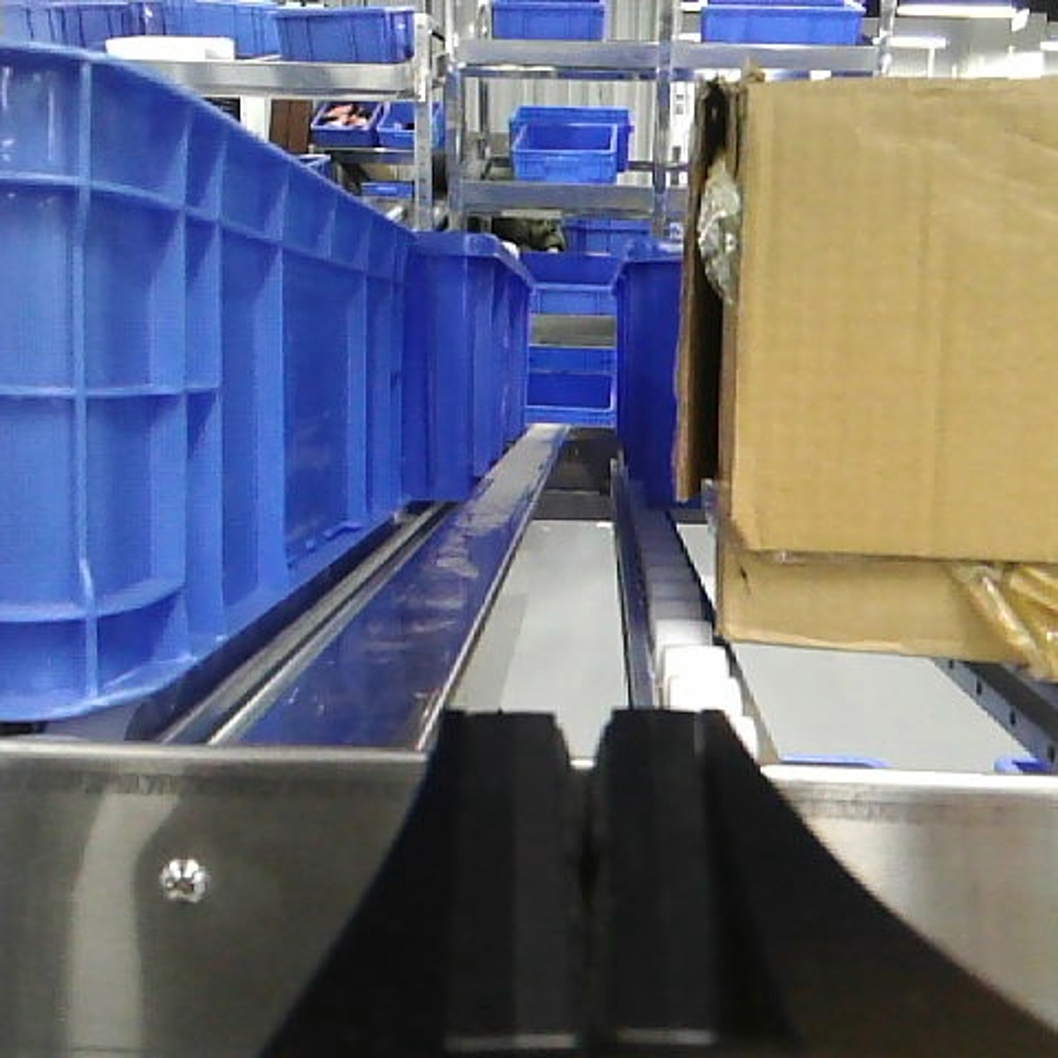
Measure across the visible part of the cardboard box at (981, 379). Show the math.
Physical size ≈ 19.1 cm
Opposite edges: (981, 82), (981, 660)
Size in pixels = 660 - 82 = 578 px
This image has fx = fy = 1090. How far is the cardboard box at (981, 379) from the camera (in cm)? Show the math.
Distance = focal length × physical size / size in pixels = 1090 × 19.1 / 578 = 36.0 cm
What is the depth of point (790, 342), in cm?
36.5
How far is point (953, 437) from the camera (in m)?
0.361
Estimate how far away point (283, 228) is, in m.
0.387
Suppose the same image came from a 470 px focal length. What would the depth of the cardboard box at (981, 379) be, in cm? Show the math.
Distance = focal length × physical size / size in pixels = 470 × 19.1 / 578 = 15.5 cm
